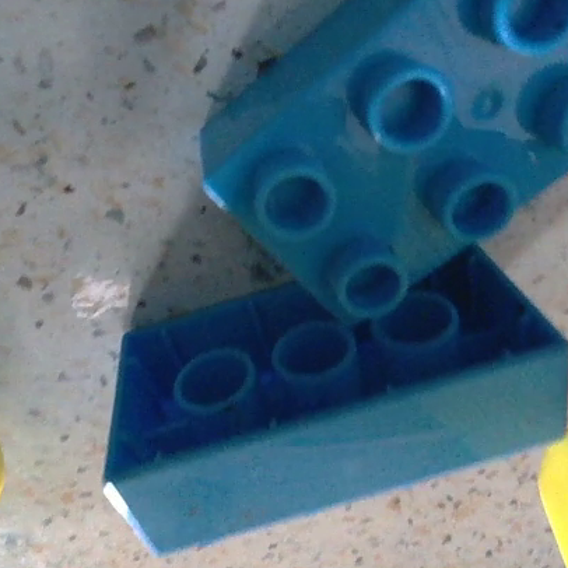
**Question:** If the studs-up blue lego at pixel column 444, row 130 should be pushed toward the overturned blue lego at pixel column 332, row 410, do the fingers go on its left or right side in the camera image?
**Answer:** Right

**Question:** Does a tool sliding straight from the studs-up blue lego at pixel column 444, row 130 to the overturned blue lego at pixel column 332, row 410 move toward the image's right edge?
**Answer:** No

